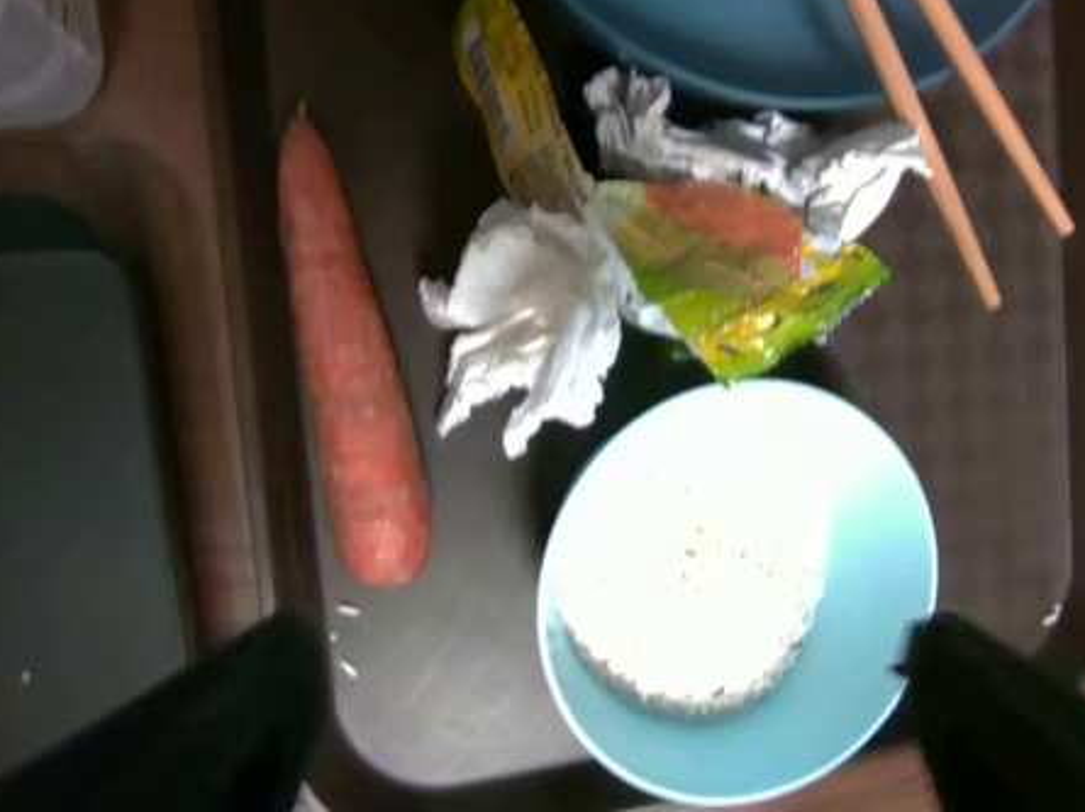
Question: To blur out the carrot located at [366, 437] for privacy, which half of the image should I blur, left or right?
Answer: left

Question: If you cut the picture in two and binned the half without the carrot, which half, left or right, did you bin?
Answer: right

